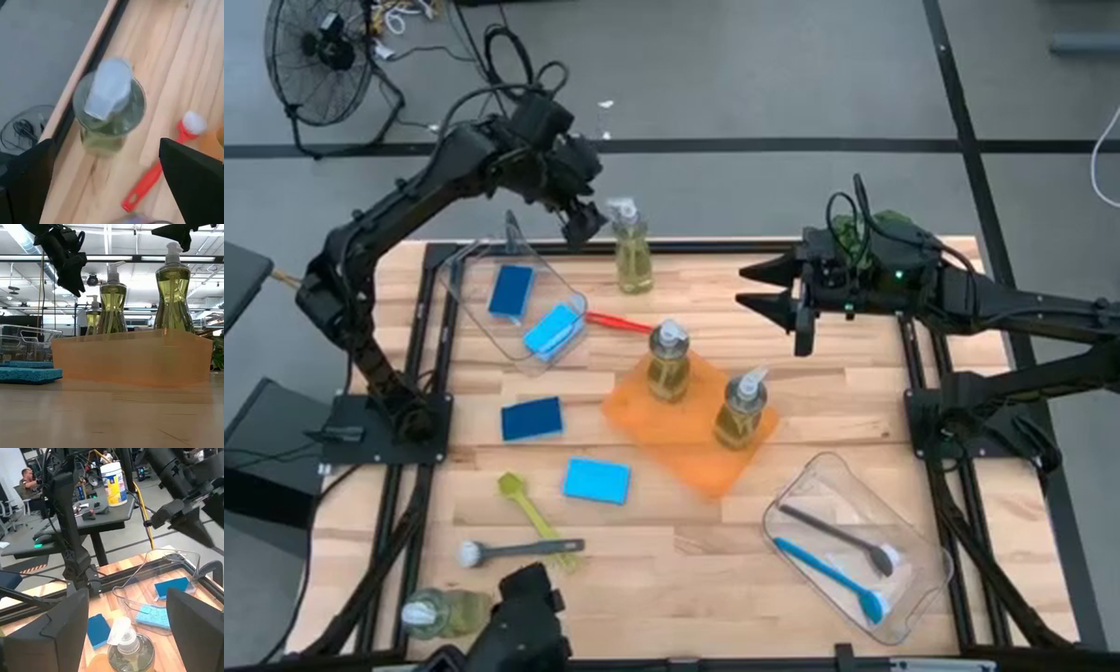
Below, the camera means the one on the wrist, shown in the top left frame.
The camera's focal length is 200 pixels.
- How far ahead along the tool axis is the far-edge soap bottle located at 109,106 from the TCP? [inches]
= 1.5
